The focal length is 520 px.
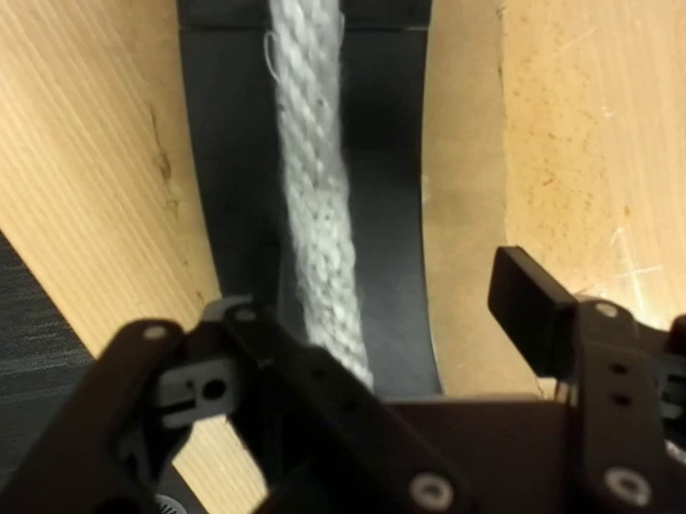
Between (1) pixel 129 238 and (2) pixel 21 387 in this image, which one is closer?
(1) pixel 129 238

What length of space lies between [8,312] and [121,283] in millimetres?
981

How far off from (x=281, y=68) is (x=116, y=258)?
0.099 meters

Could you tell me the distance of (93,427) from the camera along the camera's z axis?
83 mm

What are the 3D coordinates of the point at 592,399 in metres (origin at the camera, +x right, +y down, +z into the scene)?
(0.040, 0.023, 0.089)

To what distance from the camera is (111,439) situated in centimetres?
8.1

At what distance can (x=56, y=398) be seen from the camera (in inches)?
41.92

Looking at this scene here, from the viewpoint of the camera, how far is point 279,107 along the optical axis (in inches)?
5.90

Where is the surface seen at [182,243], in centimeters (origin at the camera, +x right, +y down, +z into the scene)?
(-6.2, -0.5, 19.7)

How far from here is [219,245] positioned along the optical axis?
0.169 meters

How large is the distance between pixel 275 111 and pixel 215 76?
0.066 feet

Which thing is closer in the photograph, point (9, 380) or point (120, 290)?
point (120, 290)

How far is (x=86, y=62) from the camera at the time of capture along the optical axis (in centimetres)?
17.2

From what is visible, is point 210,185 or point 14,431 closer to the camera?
point 210,185

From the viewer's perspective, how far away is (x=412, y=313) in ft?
0.606

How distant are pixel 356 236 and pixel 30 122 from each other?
0.389 ft
